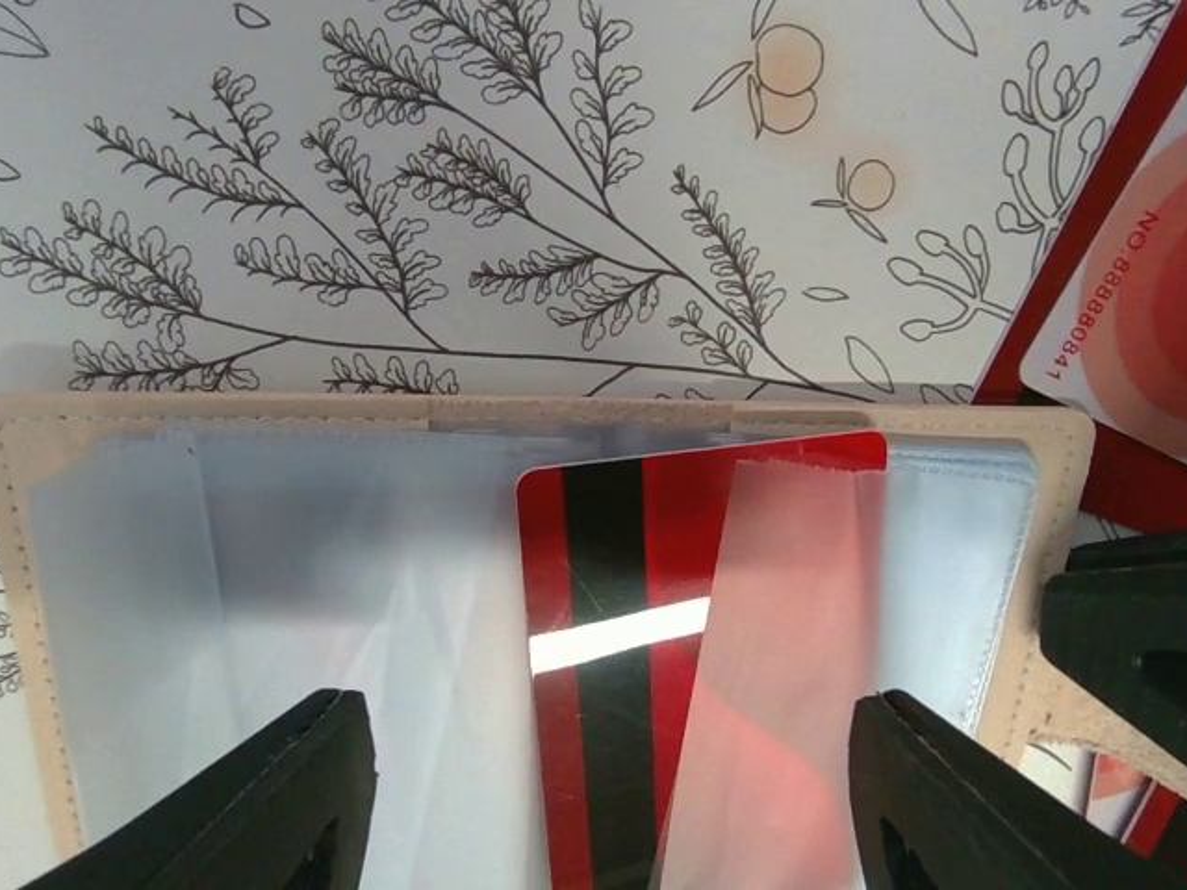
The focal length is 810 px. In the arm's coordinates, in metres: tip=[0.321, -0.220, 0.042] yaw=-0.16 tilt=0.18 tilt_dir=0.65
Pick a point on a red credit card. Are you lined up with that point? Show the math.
Red credit card: pixel (622, 518)
Going straight down, the gripper lands at: (593, 624)
Gap right in the image ≈ 0.004 m
Gap up in the image ≈ 0.017 m
Image right, in the arm's axes = (cos(yaw), sin(yaw)) = (cos(-0.16), sin(-0.16)) = (0.987, -0.159)
Image up, in the arm's axes = (-sin(yaw), cos(yaw)) = (0.159, 0.987)
Move = gap right × image right + gap up × image up = 0.004 × (0.987, -0.159) + 0.017 × (0.159, 0.987) = (0.007, 0.016) m
Goal = tip + move = (0.321, -0.220) + (0.007, 0.016) = (0.328, -0.204) m
Length of the move = √(0.007² + 0.016²) = 0.017 m
Lined up (within 0.02 m)? 0.017 < 0.02, so yes
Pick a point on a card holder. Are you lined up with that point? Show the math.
Card holder: pixel (255, 538)
Going straight down, the gripper lands at: (593, 624)
Gap right in the image ≈ -0.050 m
Gap up in the image ≈ 0.013 m
Image right, in the arm's axes = (cos(yaw), sin(yaw)) = (cos(-0.16), sin(-0.16)) = (0.987, -0.159)
Image up, in the arm's axes = (-sin(yaw), cos(yaw)) = (0.159, 0.987)
Move = gap right × image right + gap up × image up = -0.050 × (0.987, -0.159) + 0.013 × (0.159, 0.987) = (-0.047, 0.021) m
Goal = tip + move = (0.321, -0.220) + (-0.047, 0.021) = (0.274, -0.199) m
Length of the move = √((-0.047)² + 0.021²) = 0.051 m
Lined up (within 0.02 m)? 0.051 ≥ 0.02, so no
